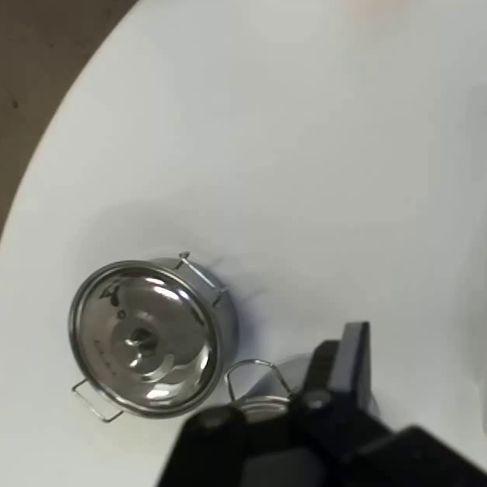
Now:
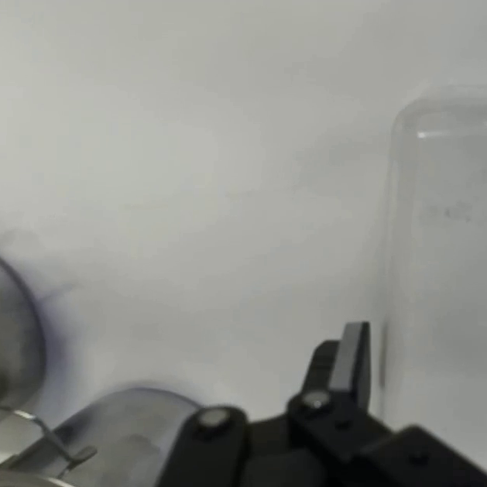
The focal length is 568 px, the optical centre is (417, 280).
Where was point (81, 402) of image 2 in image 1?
[261, 371]
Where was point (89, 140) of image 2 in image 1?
[281, 198]
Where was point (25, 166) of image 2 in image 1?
[237, 215]
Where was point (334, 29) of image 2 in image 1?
[442, 131]
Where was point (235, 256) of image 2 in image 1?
[374, 269]
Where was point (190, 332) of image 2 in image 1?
[340, 320]
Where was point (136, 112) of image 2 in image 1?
[313, 181]
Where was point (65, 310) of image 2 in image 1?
[255, 307]
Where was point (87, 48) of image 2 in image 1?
[284, 142]
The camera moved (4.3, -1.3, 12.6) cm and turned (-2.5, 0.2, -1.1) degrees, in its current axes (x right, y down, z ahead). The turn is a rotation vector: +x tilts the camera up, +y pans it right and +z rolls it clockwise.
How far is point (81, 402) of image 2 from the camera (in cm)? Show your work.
In image 1: (261, 371)
Lens distortion: small
Without the rotation = (261, 371) rotated by (2.5, -0.2, 1.1) degrees = (258, 343)
Shift in x = 258 - 81 = 177 px
Pixels from centre = 258 - 417 = -159 px
Depth = (focal length * move right - pixels from centre * move ahead) / shift = (568 * 4.3 - (-159) * 12.6) / 177 = (2442.4 - (-2003.4)) / 177 = 4445.8 / 177 = 25.1 cm
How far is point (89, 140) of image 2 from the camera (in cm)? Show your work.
In image 1: (281, 198)
Lens distortion: small
Without the rotation = (281, 198) rotated by (2.5, -0.2, 1.1) degrees = (280, 170)
Shift in x = 280 - 89 = 191 px
Pixels from centre = 280 - 417 = -137 px
Depth = (focal length * move right - pixels from centre * move ahead) / shift = (568 * 4.3 - (-137) * 12.6) / 191 = (2442.4 - (-1726.2)) / 191 = 4168.6 / 191 = 21.8 cm
